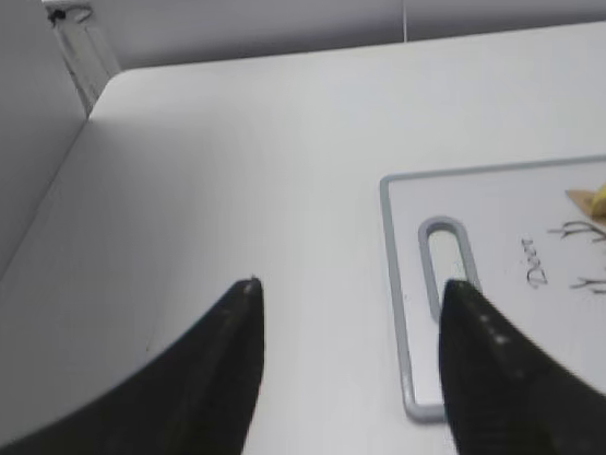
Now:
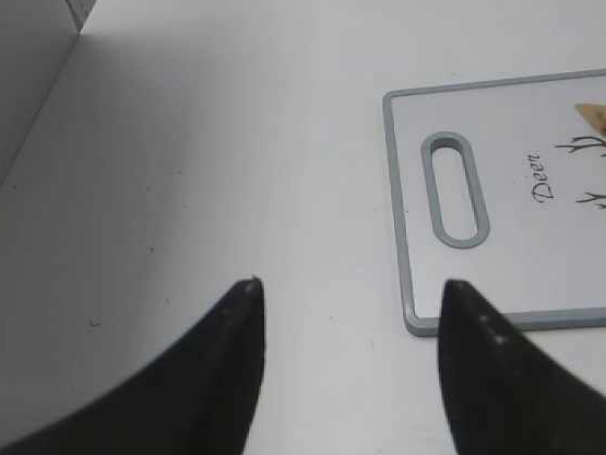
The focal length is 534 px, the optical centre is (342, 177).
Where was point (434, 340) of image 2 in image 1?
[434, 432]
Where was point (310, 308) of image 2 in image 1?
[310, 398]
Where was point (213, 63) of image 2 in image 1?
[216, 147]
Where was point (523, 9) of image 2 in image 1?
[511, 97]
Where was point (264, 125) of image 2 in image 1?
[265, 207]
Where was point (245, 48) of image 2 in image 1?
[247, 133]
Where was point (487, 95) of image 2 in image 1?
[480, 180]
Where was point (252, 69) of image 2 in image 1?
[254, 153]
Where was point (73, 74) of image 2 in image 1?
[81, 158]
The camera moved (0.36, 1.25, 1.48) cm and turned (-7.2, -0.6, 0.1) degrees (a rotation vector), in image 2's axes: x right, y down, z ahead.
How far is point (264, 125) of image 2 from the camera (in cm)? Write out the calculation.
In image 1: (265, 207)
Lens distortion: small
Without the rotation = (265, 207) rotated by (7.2, 0.6, -0.1) degrees = (271, 140)
Shift in y = 140 - 125 = 15 px
Pixels from centre = 140 - 177 = -37 px
Depth = (focal length * move down - pixels from centre * move ahead) / shift = (534 * 1.25 - (-37) * 1.48) / 15 = (667.5 - (-54.76)) / 15 = 722.26 / 15 = 48.2 cm
